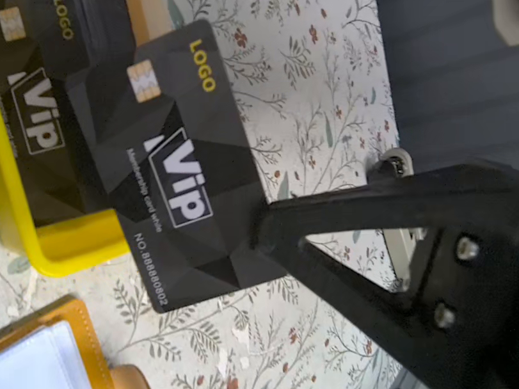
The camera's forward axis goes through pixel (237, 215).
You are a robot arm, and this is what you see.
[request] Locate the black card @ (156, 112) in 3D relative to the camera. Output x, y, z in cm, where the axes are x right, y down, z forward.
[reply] (-2.8, -3.4, 14.4)
